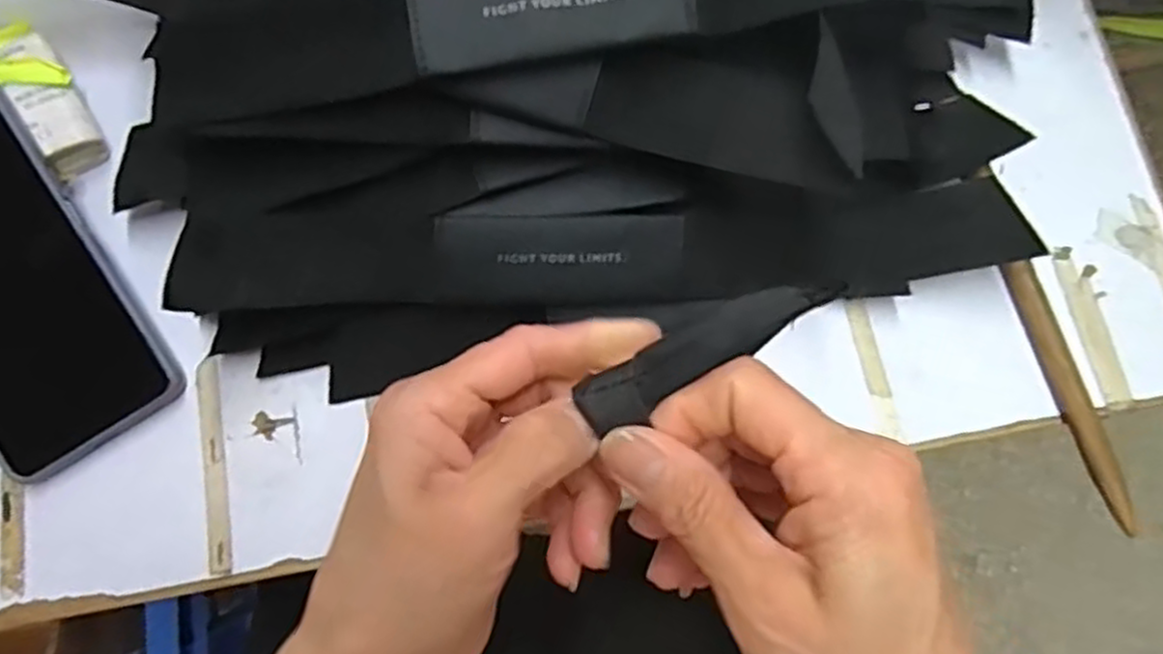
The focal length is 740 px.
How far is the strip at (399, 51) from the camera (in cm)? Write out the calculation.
Endpoints: (151, 107), (694, 19)
Real size ≈ 20.4 cm
Apparent size = √((694 − 151)² + (107 − 19)²) = 550 px
Depth = focal length × real size ÷ apparent size = 740 × 20.4 ÷ 550 = 27.4 cm
